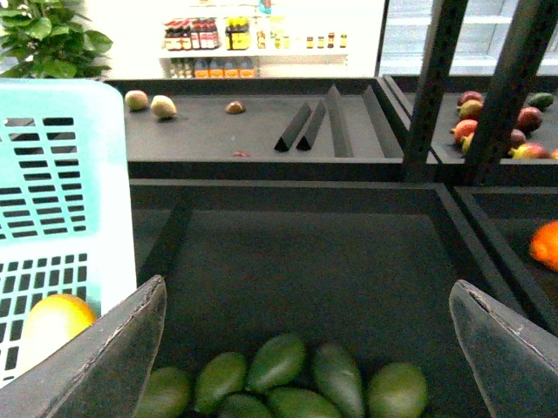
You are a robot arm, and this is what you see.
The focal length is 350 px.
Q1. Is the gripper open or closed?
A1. Open

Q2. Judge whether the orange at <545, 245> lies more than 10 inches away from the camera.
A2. Yes

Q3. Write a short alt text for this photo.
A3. A robot gripper reaches towards black produce bins in a shop-like setting, with a pale slotted basket at the left.

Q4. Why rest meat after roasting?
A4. So it keeps more of its juices

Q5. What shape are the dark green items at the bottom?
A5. Oval, like eggs

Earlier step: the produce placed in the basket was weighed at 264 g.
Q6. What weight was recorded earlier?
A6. 264 g

